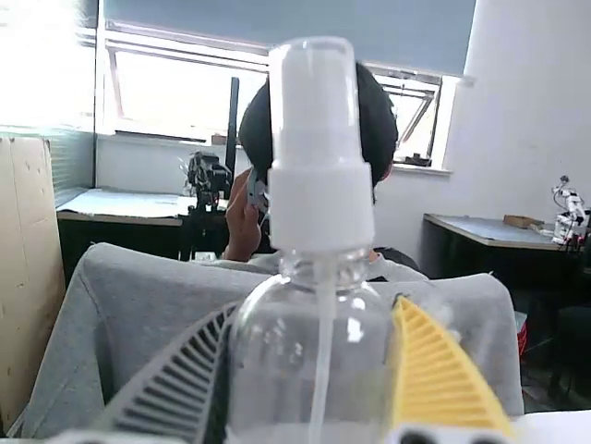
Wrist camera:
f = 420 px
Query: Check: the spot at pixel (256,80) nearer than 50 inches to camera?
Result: nope
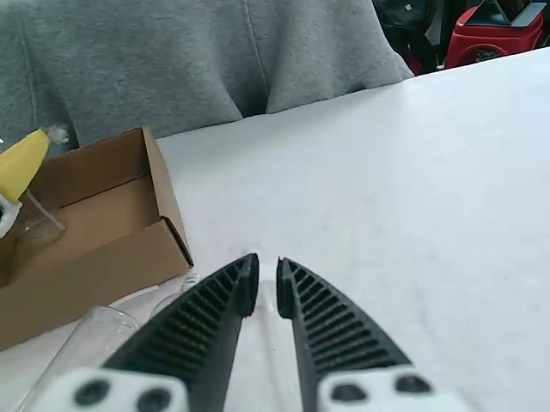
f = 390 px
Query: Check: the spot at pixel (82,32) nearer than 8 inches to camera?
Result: nope
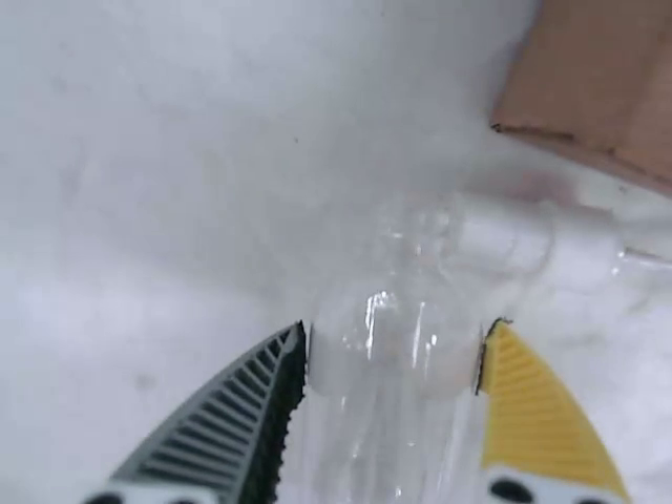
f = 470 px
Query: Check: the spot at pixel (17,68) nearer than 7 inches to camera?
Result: yep
